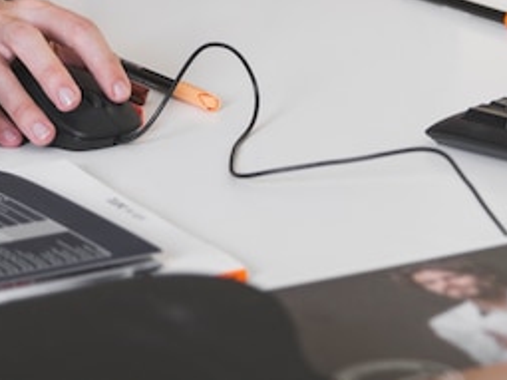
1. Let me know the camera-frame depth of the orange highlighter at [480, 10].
2.21 metres
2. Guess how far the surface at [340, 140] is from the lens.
1.93 metres
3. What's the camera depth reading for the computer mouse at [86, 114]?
1.93 metres
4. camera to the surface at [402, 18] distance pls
2.22 metres
